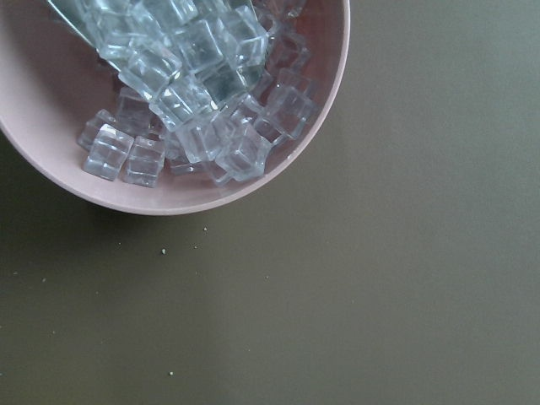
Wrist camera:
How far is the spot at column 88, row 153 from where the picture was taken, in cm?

24.6 centimeters or so.

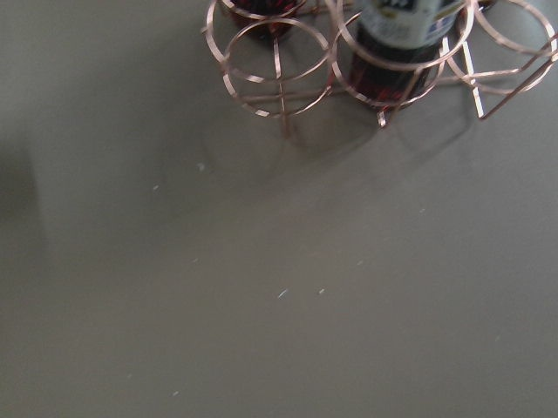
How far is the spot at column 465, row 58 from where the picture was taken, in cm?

37.9 centimeters or so.

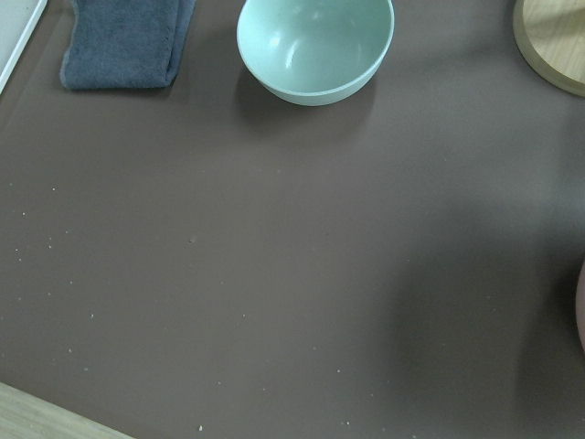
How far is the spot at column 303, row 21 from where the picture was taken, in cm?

40.8 centimeters or so.

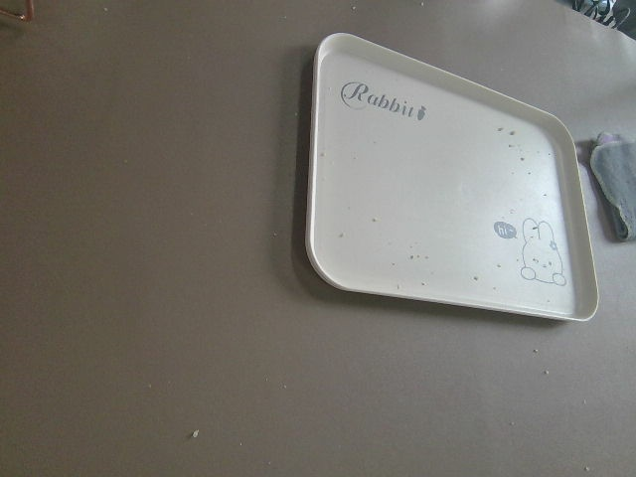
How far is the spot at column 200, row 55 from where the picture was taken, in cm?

33.8 centimeters or so.

